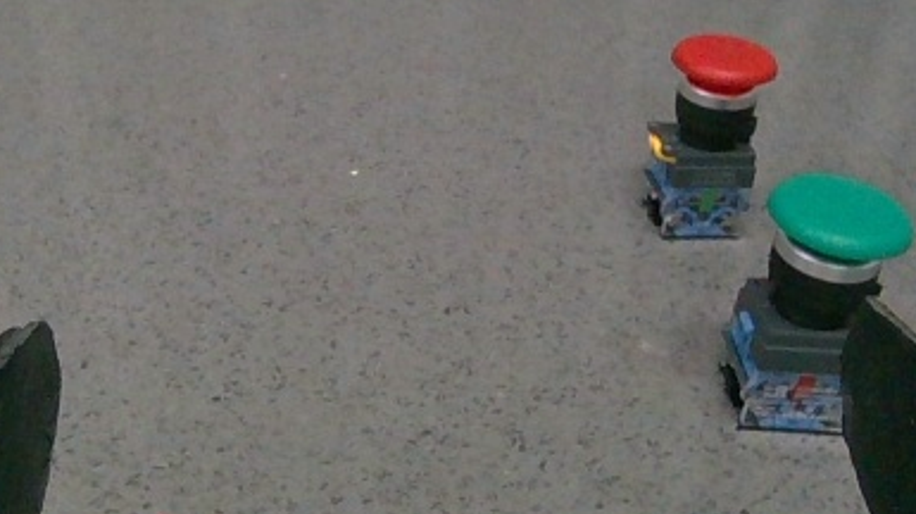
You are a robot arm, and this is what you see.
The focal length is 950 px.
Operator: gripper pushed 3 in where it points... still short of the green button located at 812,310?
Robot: yes
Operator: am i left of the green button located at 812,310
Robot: yes
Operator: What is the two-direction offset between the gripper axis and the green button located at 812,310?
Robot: right by 5.0 in, down by 4.3 in
